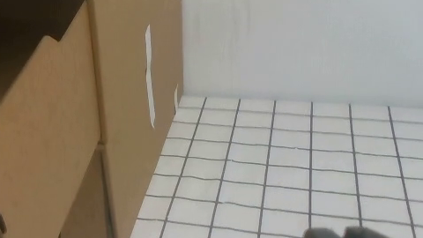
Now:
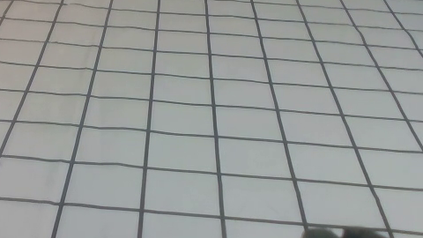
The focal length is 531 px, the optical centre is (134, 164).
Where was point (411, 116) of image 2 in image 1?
out of view
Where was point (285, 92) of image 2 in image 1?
out of view
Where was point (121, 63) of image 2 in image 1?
out of view
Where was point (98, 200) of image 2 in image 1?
out of view
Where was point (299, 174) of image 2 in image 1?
out of view
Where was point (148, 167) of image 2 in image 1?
out of view
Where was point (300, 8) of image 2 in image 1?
out of view
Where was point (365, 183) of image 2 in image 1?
out of view
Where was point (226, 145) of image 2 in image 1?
out of view
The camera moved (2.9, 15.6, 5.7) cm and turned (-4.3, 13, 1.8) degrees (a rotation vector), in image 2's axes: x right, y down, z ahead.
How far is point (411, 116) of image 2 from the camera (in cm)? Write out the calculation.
Match in image 1: out of view, so can't triangulate
Depth ≈ 41.6 cm
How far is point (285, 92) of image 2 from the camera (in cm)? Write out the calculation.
Match in image 1: out of view, so can't triangulate
Depth ≈ 43.1 cm
